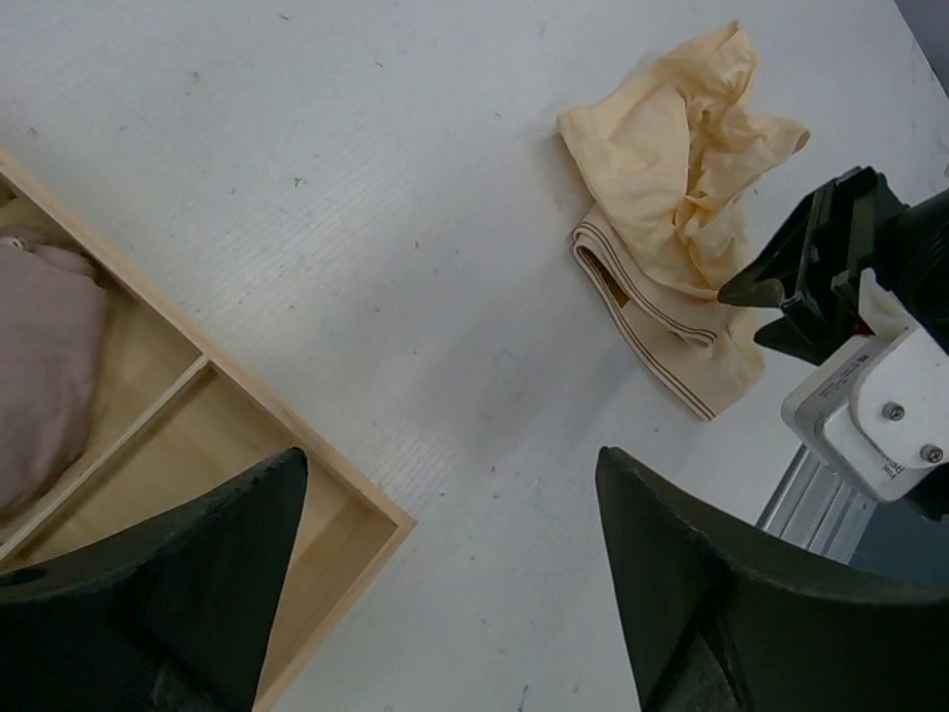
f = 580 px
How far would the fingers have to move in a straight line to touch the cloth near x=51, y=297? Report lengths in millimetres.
176 millimetres

